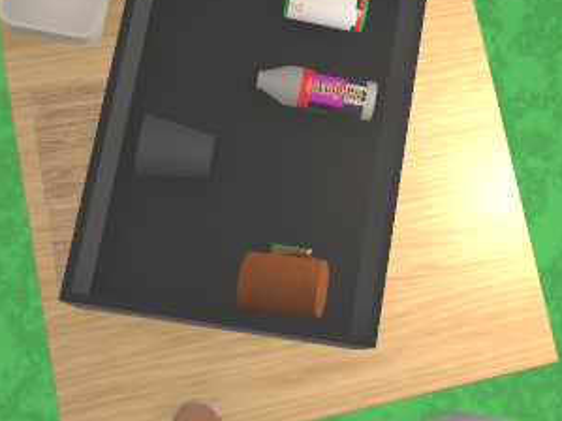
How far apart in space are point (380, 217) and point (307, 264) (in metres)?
0.127

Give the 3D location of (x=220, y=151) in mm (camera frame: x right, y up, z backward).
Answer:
(-89, 89, -1384)

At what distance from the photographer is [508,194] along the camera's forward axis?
1.412 m

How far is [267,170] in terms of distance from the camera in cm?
138.5

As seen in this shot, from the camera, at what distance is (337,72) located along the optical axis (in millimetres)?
1418

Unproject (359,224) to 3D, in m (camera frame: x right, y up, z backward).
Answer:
(0.119, -0.021, -1.383)

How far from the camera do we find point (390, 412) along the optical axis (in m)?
2.028

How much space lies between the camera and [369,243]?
1.320m

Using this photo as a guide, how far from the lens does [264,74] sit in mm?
1364

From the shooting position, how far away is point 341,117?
4.615 ft

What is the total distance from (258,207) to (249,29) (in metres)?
0.279

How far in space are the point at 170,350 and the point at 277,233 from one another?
0.225 metres

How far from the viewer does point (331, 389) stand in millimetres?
1344

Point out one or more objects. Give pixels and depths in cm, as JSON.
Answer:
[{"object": "can", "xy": [326, 2], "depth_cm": 136.6}, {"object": "mug", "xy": [282, 282], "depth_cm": 120.6}]
